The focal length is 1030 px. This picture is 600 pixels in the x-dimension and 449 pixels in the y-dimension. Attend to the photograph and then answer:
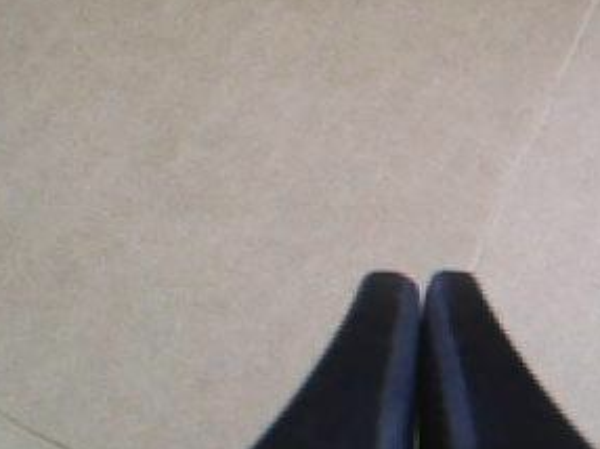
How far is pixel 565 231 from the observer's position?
25.6 cm

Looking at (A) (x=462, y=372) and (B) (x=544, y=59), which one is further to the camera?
(B) (x=544, y=59)

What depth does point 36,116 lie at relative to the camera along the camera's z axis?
0.996ft

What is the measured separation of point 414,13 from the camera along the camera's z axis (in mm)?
294

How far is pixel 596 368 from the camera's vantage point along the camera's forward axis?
0.241 meters

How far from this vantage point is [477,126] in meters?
0.274

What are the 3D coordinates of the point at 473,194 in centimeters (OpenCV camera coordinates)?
(4.4, -0.7, 26.6)

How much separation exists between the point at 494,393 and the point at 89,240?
20.4 cm

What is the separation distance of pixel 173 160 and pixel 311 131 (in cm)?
3.9

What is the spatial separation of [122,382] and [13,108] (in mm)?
92

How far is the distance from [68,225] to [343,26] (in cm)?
9.3

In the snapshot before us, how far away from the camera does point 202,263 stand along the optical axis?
27.3 cm

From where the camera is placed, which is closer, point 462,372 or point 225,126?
point 462,372

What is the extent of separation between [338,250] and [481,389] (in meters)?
0.174

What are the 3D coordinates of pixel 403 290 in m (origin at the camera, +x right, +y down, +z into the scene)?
(0.011, 0.007, 0.114)

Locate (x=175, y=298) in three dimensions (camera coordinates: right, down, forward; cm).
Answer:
(-3.1, 1.8, 27.1)

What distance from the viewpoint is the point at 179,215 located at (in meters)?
0.281

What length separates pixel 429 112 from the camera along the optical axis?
27.9 centimetres

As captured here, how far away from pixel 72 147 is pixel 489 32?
0.121 metres

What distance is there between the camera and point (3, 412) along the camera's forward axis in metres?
0.268

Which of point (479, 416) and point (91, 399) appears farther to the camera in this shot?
point (91, 399)
